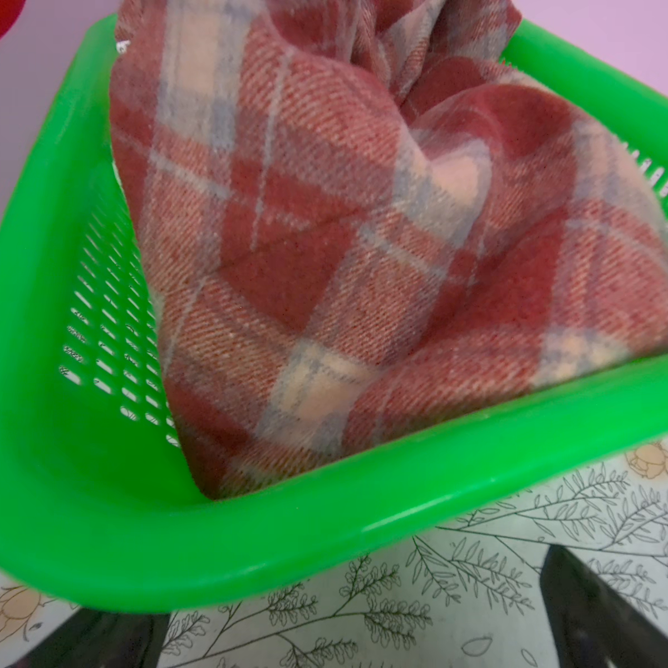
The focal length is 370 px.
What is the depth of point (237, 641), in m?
0.14
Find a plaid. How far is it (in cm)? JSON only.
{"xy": [402, 240], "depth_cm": 12.0}
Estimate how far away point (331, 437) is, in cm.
11.4
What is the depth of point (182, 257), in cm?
12.5
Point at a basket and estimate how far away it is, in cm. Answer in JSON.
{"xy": [72, 495], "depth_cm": 7.5}
